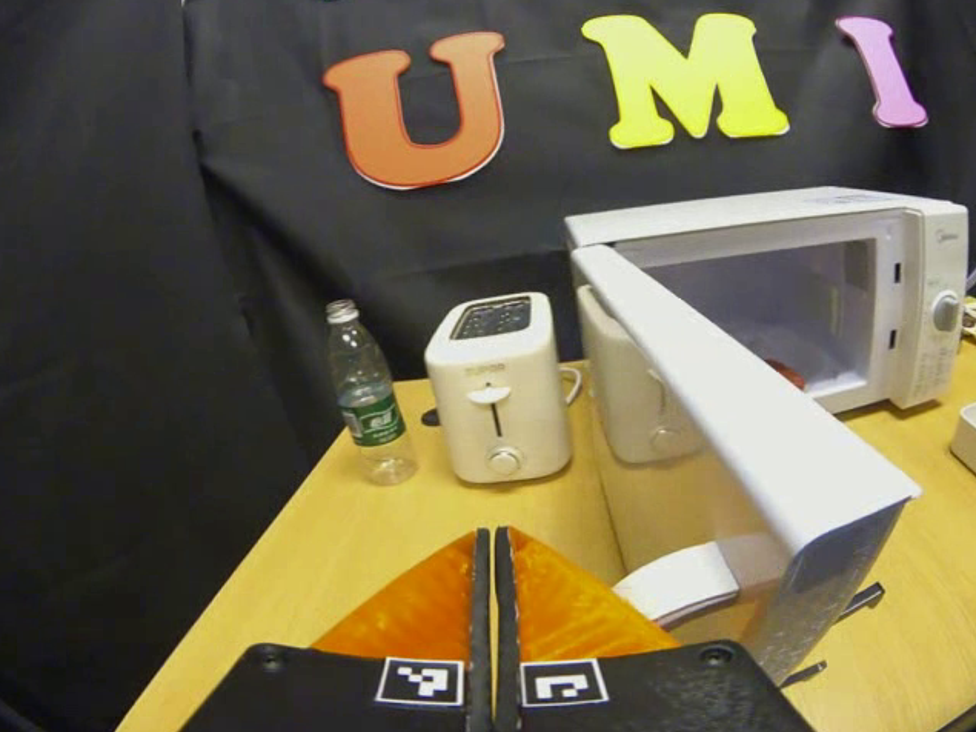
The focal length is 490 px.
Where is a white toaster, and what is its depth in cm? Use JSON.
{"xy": [491, 351], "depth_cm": 41.7}
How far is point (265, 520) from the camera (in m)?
0.726
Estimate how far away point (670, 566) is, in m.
0.113
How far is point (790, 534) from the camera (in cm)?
7.5
